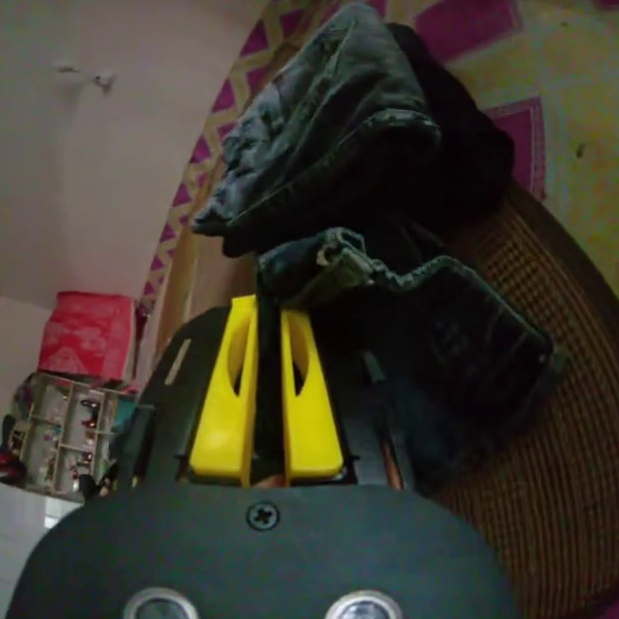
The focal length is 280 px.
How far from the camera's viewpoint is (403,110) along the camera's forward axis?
0.20 m

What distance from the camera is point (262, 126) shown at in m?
0.44

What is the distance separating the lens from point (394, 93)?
20.6cm

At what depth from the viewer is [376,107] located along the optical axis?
213mm

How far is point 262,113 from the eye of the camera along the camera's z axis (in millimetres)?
446

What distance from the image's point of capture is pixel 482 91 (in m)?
0.25
